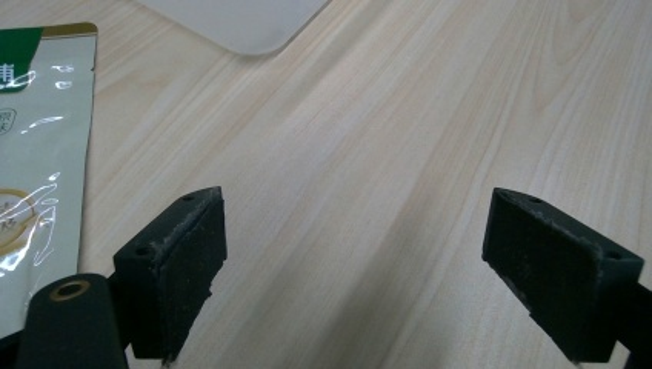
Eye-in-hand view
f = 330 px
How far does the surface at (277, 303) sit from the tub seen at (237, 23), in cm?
15.2 cm
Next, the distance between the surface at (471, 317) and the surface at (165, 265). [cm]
11.3 cm
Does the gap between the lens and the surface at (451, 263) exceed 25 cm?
Nope
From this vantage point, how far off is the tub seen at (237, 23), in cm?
18.7 cm
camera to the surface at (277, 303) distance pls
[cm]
12.7 cm
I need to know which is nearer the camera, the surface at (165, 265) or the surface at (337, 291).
The surface at (165, 265)
